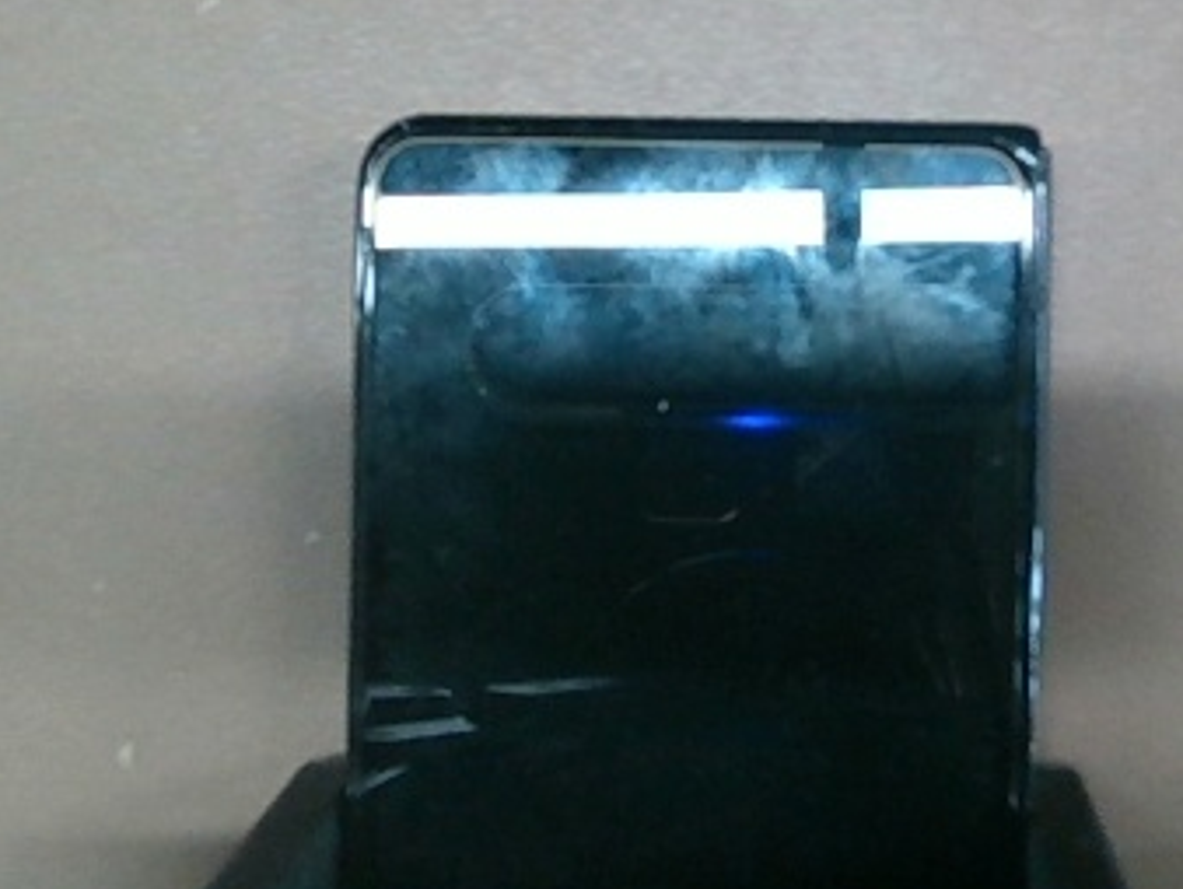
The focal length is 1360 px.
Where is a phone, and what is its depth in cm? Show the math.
Position in the image: (698, 386)
Edge pixels: (354, 636), (1033, 654)
Apparent size = sqrt((1033 - 354)^2 + (654 - 636)^2) = 679 px
True size: about 6.6 cm
Distance = focal length * true size / apparent size = 1360 * 6.6 / 679 = 13.2 cm
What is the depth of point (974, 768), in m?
0.133
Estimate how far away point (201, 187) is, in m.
0.148
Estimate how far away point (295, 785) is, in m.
0.144
